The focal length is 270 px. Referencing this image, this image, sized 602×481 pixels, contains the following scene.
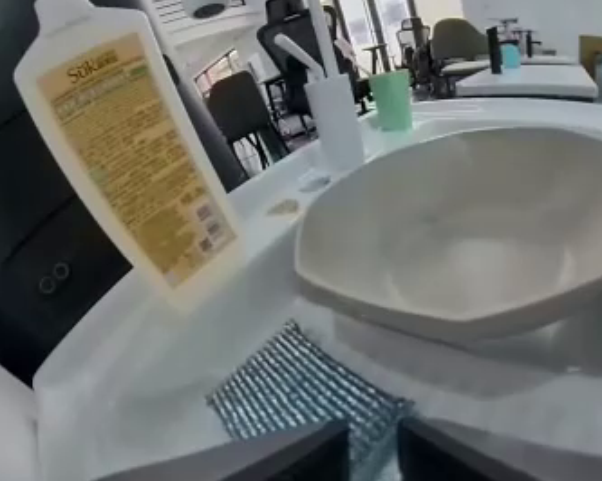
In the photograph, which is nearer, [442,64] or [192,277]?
[192,277]

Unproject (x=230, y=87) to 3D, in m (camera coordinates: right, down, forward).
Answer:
(-0.512, -1.051, 1.848)

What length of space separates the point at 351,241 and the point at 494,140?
0.727 feet

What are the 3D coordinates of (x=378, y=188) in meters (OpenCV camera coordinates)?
(0.094, -0.066, 0.330)

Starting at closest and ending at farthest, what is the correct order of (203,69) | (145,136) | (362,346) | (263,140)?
(362,346) < (145,136) < (263,140) < (203,69)

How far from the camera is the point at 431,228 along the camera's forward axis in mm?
311

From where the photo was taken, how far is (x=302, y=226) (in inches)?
10.05

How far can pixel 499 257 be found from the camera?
0.221m

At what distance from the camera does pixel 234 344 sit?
20.8cm

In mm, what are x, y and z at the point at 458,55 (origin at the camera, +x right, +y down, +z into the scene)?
(1016, -1371, 1576)

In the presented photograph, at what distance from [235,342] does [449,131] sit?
1.488 feet

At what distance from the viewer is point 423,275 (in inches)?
9.86

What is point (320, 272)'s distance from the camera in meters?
0.210

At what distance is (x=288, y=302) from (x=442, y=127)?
40.3 centimetres

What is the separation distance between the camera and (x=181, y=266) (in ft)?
0.738

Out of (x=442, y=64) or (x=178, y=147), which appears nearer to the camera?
(x=178, y=147)

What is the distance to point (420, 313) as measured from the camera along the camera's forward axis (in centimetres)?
10.8

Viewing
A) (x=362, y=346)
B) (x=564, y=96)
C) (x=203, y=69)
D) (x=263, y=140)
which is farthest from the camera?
(x=203, y=69)

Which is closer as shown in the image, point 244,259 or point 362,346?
point 362,346

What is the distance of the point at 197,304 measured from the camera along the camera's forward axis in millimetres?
235

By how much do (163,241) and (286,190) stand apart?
0.601 feet

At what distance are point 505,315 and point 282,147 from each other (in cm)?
290.4
